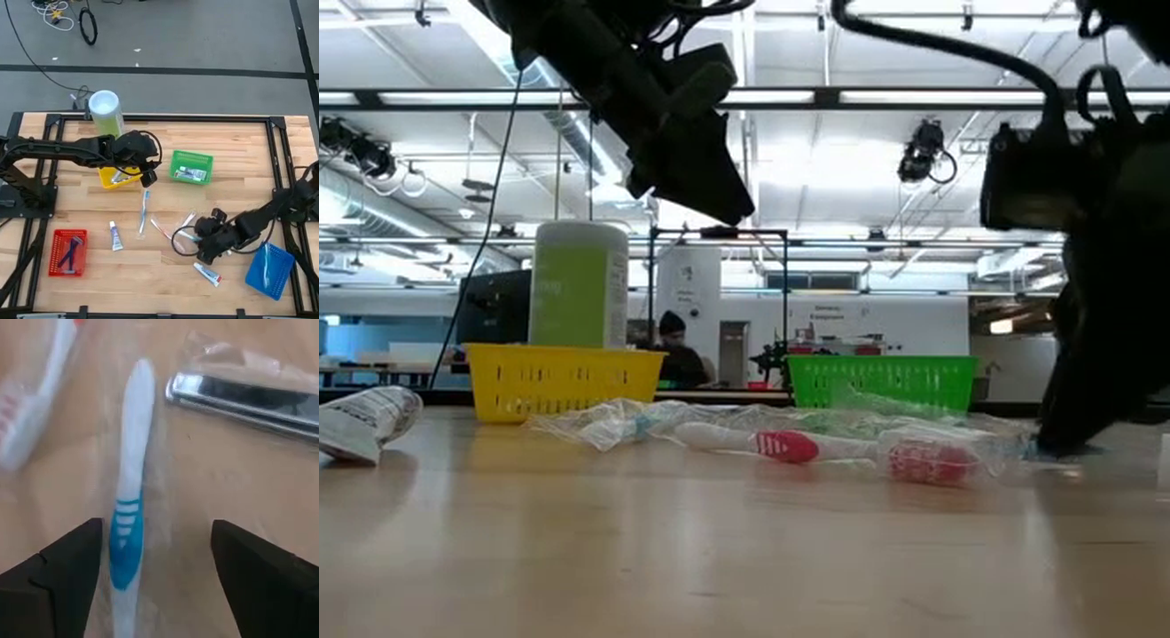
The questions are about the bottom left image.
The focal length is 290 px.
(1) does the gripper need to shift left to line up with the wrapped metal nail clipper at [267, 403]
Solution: No
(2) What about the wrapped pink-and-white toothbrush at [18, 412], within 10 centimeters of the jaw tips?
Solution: Yes
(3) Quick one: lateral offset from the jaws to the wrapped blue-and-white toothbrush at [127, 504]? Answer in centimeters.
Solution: left 1.4
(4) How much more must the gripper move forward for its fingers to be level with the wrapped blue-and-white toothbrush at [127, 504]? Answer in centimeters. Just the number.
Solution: 0.6
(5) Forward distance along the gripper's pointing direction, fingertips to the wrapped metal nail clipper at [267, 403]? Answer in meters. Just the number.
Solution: 0.024
